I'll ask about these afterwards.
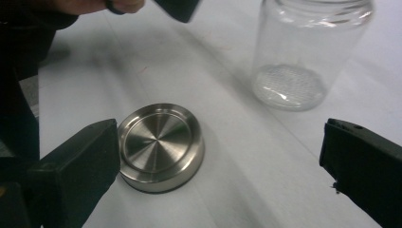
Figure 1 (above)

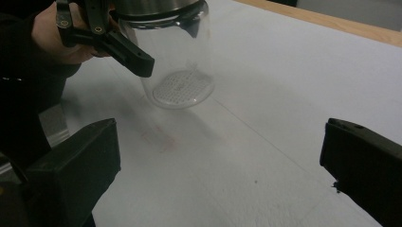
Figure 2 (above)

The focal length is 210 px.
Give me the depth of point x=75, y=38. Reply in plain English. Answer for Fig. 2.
Estimated at 155 millimeters.
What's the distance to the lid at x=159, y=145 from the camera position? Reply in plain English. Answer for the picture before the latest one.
Approximately 158 millimeters.
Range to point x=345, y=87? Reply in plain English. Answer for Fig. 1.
Around 204 millimeters.
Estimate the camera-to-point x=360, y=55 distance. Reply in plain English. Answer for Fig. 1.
The camera is 233 millimeters from point x=360, y=55.
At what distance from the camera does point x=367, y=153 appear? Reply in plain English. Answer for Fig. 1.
Point x=367, y=153 sits about 69 millimeters away.
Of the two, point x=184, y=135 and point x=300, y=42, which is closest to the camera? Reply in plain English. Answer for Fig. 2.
That's point x=184, y=135.
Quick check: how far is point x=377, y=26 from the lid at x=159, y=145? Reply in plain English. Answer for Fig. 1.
About 316 millimeters.
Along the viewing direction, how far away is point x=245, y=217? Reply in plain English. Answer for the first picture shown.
About 137 millimeters from the camera.
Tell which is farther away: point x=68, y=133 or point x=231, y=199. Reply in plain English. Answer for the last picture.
point x=68, y=133
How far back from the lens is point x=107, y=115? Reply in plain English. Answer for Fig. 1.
The depth is 204 millimeters.
